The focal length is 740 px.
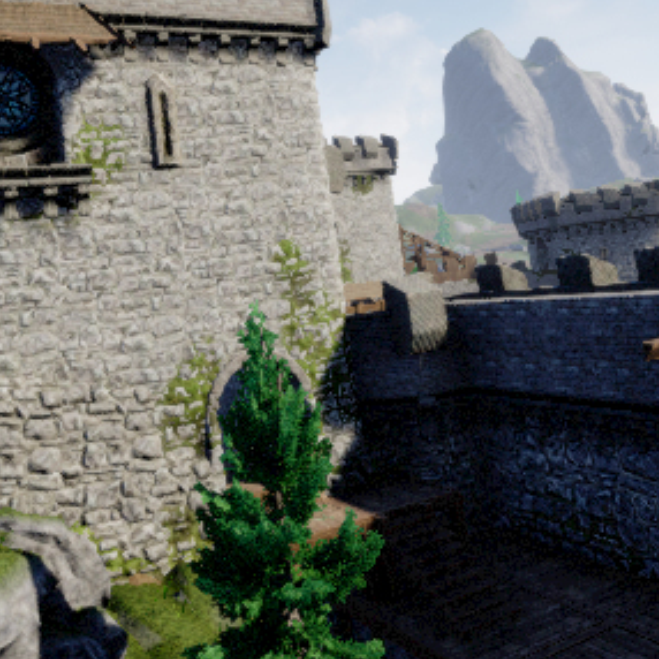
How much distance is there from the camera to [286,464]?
13971 mm

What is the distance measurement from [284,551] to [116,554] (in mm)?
7864

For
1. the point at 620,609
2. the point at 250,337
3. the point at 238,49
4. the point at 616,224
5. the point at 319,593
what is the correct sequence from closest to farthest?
the point at 319,593
the point at 250,337
the point at 620,609
the point at 238,49
the point at 616,224

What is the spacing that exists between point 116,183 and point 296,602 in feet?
40.2

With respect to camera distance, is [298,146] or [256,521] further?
[298,146]

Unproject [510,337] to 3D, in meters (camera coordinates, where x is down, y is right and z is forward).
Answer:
(0.02, 5.10, 22.40)

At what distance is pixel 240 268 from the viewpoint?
21672 mm

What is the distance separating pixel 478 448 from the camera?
25.2 meters

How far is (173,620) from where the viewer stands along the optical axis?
17683mm

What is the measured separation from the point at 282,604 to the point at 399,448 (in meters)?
10.9

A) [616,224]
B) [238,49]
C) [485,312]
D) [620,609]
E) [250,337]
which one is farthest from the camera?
[616,224]

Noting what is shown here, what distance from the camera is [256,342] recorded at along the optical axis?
1324 cm

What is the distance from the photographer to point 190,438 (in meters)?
20.9

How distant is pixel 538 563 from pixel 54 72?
18.7m

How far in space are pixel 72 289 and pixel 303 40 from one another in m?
10.7

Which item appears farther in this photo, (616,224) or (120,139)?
(616,224)

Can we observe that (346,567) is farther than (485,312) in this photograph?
No

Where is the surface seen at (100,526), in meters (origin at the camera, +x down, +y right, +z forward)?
(4.67, -5.74, 18.98)

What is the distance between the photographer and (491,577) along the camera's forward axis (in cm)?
2165

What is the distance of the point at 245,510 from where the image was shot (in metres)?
12.7

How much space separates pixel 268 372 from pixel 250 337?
2.25ft

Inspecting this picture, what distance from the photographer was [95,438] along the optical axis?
1920cm

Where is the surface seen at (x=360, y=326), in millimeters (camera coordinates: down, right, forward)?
(-276, 861, 23532)
